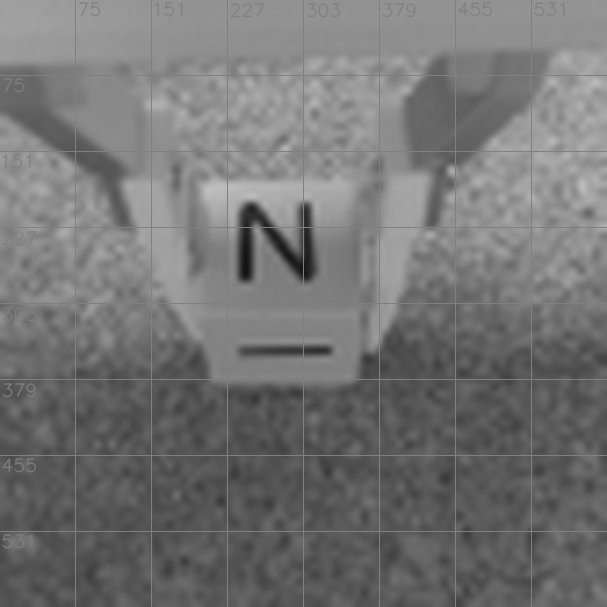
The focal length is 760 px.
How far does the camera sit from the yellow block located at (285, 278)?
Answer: approximately 16.2 centimeters
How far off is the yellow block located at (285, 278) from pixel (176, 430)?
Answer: approximately 4.6 centimeters
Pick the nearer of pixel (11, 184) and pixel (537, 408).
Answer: pixel (537, 408)
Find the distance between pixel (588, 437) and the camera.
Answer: approximately 17.2 centimeters
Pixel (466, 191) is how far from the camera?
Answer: approximately 20.9 centimeters
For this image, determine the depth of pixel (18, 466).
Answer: approximately 17.4 centimeters
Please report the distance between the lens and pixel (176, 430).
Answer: approximately 17.7 centimeters
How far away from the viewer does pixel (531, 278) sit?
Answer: approximately 19.4 centimeters
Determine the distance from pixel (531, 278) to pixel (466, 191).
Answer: approximately 3.2 centimeters
